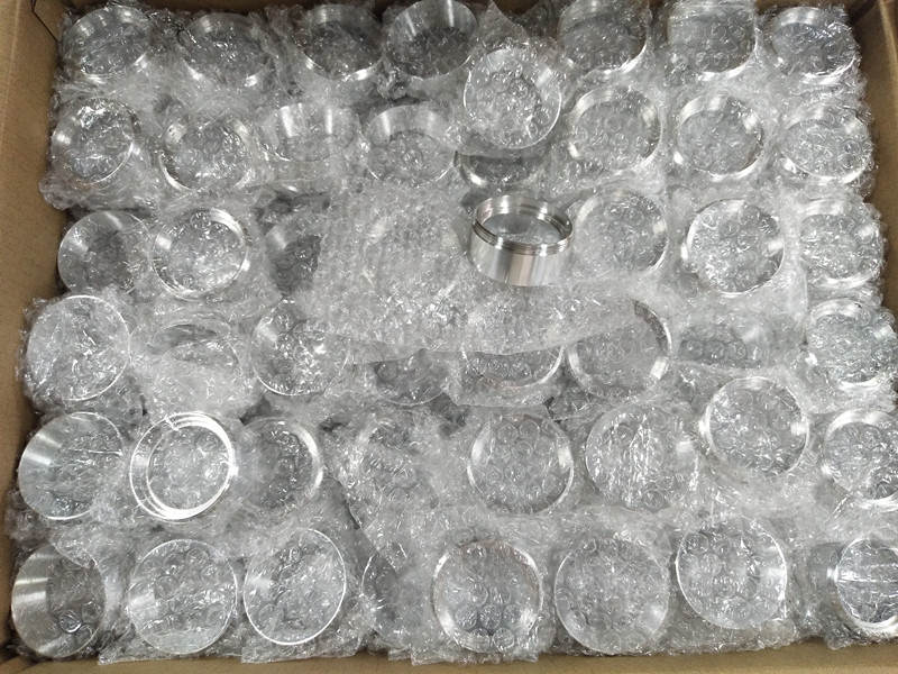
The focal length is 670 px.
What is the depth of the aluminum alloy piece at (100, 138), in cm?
43.7
